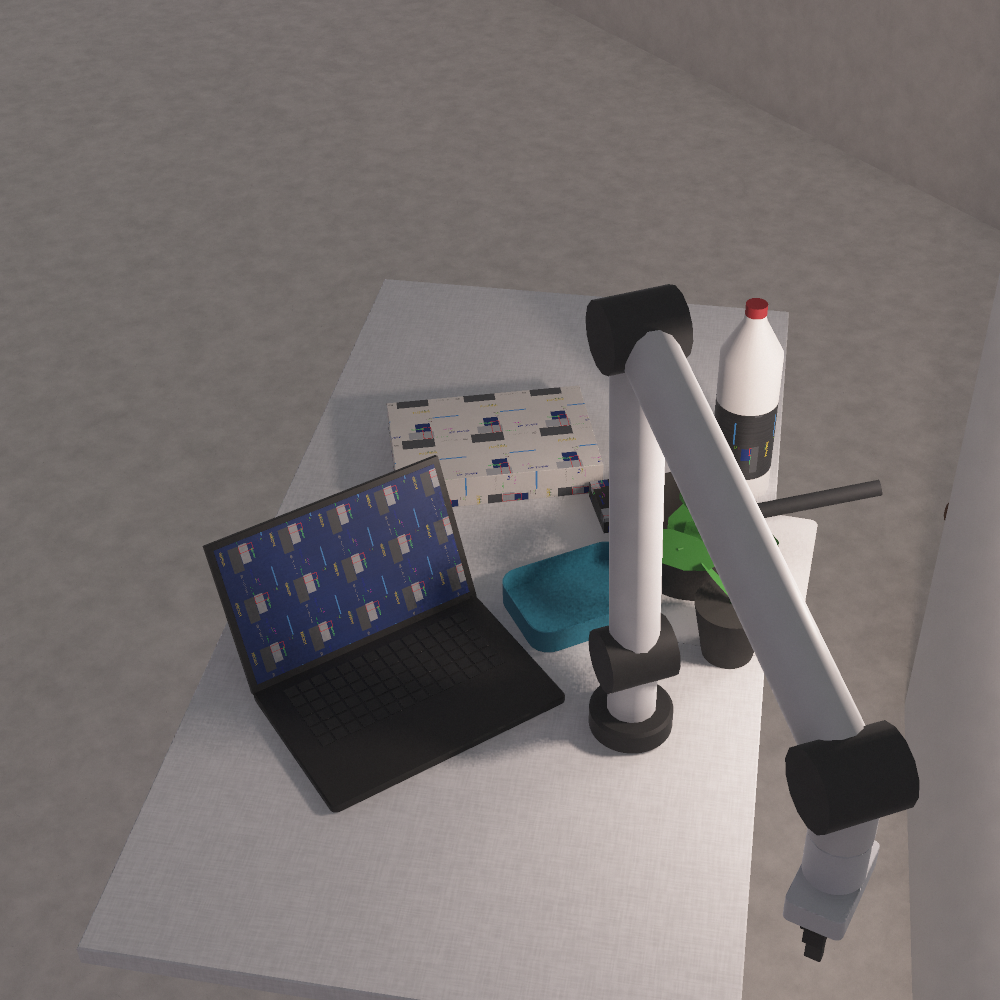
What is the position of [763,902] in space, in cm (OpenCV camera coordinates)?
(48.6, 74.2, 279.9)

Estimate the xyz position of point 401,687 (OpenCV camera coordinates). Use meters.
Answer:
(-0.125, 0.238, 1.925)

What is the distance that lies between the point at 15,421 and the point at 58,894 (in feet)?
5.127

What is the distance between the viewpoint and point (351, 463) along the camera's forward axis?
2304mm

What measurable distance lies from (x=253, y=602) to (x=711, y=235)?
3.088m

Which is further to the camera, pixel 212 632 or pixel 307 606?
pixel 212 632

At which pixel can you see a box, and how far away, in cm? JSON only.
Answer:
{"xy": [501, 443], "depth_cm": 225.0}

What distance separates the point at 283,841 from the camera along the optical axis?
1758 millimetres

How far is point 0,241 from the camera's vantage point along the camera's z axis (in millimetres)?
4736

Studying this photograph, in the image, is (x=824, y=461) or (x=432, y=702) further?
(x=824, y=461)

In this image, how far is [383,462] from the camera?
230.5 centimetres

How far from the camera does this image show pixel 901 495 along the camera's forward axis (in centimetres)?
369.7

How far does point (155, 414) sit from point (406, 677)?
7.435ft

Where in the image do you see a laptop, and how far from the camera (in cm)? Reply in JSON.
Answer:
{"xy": [372, 635], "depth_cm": 199.1}

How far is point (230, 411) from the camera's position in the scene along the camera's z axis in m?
4.018

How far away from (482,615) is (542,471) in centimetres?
27.5

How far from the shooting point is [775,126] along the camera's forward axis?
206.76 inches

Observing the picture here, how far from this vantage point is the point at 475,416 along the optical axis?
2303 millimetres

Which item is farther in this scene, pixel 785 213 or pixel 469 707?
pixel 785 213
